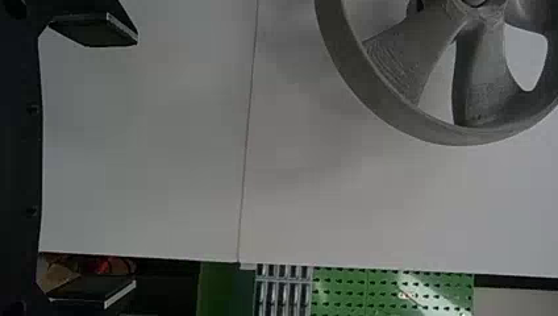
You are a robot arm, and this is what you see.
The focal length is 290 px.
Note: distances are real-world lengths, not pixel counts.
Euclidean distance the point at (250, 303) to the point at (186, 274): 100.4cm
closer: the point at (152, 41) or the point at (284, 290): the point at (152, 41)
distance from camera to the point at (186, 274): 121.4cm
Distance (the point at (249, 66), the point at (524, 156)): 37.2cm
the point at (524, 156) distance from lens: 36.5cm
